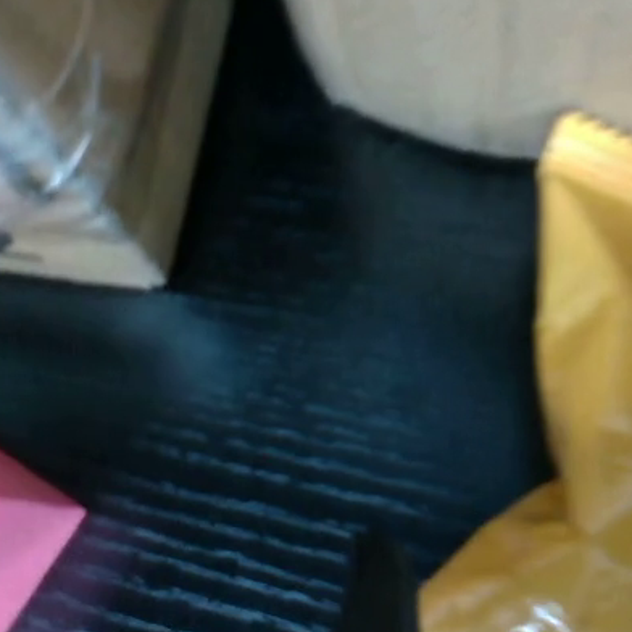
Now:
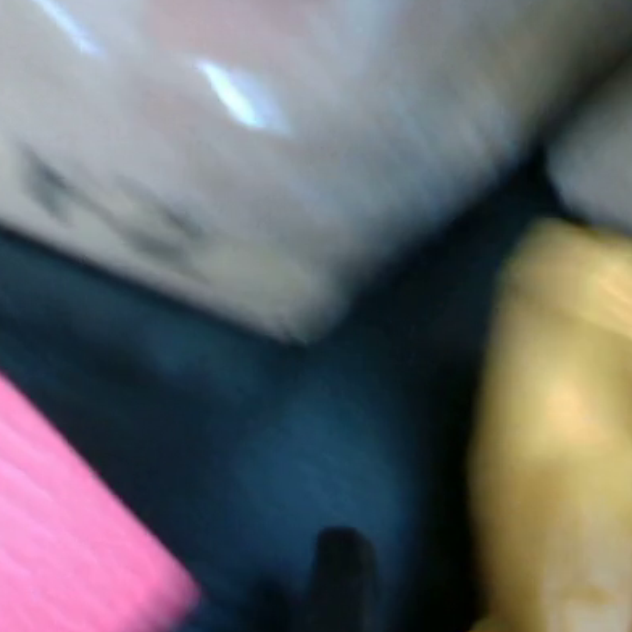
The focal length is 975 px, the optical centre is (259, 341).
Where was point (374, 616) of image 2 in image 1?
on the gripper
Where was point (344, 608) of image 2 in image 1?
on the gripper
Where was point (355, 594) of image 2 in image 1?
on the gripper
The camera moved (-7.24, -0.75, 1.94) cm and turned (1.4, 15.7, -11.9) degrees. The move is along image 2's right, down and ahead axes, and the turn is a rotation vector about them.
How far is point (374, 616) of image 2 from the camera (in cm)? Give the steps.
Match in image 1: it moves with the camera, so can't triangulate
Depth by eye: about 9.4 cm
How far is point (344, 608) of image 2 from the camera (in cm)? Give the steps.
Match in image 1: it moves with the camera, so can't triangulate
Depth by eye: about 9.4 cm
